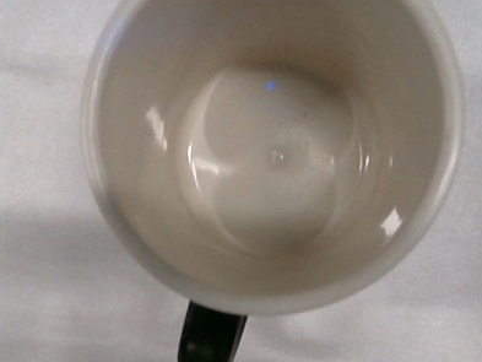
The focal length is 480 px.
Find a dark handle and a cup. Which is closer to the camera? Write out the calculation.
Dark handle: at (212, 333), depth ≈ 15.6 cm
Cup: at (275, 96), depth ≈ 19.7 cm
Compare the depths: 15.6 < 19.7
Closer to the camera: dark handle
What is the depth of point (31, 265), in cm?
21.3
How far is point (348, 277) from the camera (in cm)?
18.2
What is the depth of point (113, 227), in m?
0.150
